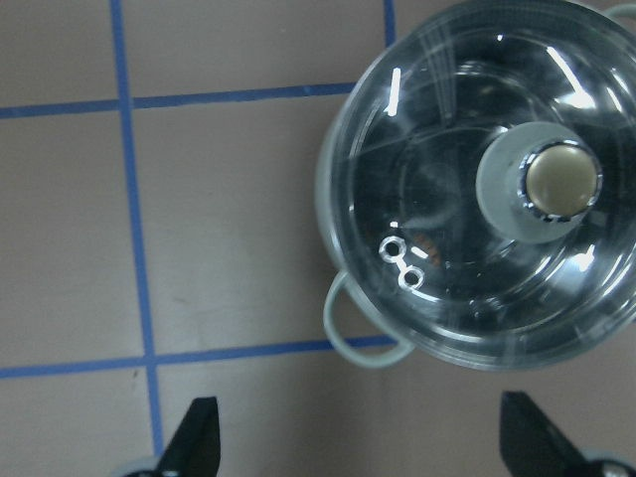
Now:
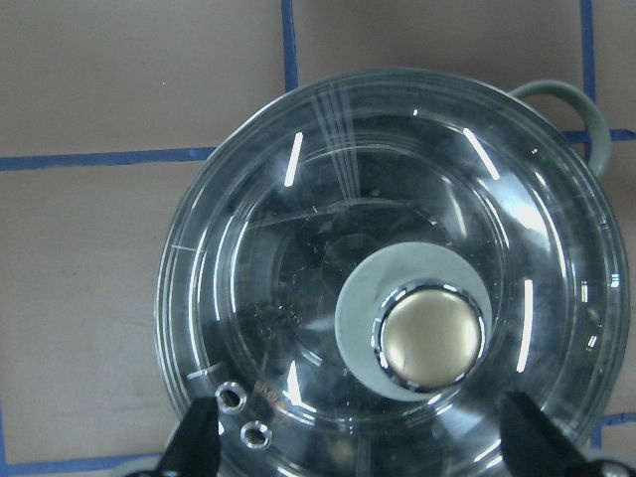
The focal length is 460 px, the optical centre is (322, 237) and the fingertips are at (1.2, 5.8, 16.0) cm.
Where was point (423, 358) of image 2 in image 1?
[560, 193]
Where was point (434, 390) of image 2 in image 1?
[569, 218]
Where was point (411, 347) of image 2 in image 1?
[550, 187]
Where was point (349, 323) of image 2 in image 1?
[490, 183]
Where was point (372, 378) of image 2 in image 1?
[506, 223]
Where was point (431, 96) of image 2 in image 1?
[526, 18]
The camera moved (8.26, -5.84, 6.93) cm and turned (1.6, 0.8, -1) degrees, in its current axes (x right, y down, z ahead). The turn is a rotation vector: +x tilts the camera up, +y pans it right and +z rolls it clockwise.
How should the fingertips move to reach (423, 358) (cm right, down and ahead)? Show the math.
In image 1: (560, 193)
Lens distortion: small
Without the rotation = (560, 193) rotated by (-1.6, -0.8, 1) degrees = (552, 210)
Shift in y = 210 - 358 = -148 px
Pixels from centre = 210 - 237 = -27 px
Depth = (focal length · move down - pixels from centre · move ahead) / shift = (460 · (-5.84) - (-27) · 6.93) / (-148) = (-2686.4 - (-187.11)) / (-148) = -2499.29 / (-148) = 16.9 cm
Right of the camera = (x - centre x) · depth / focal length = (423 - 322) · 16.9 / 460 = 3.7 cm
Down from the camera = (y - centre y) · depth / focal length = (358 - 237) · 16.9 / 460 = 4.4 cm
Offset = (right, down, depth) - fingertips = (3.7, 4.4, 16.9) - (1.2, 5.8, 16.0) = (2.5, -1.4, 0.9) cm
Is that point where the fingertips would close? maybe
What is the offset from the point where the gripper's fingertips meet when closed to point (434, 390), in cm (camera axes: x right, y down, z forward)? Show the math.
In image 1: (569, 218)
Lens distortion: small
Without the rotation = (569, 218) rotated by (-1.6, -0.8, 1) degrees = (561, 235)
Shift in y = 235 - 390 = -155 px
Pixels from centre = 235 - 237 = -2 px
Depth = (focal length · move down - pixels from centre · move ahead) / shift = (460 · (-5.84) - (-2) · 6.93) / (-155) = (-2686.4 - (-13.86)) / (-155) = -2672.54 / (-155) = 17.2 cm
Right of the camera = (x - centre x) · depth / focal length = (434 - 322) · 17.2 / 460 = 4.2 cm
Down from the camera = (y - centre y) · depth / focal length = (390 - 237) · 17.2 / 460 = 5.7 cm
Offset = (right, down, depth) - fingertips = (4.2, 5.7, 17.2) - (1.2, 5.8, 16.0) = (3.0, -0.1, 1.2) cm
Is that point where the fingertips would close? maybe
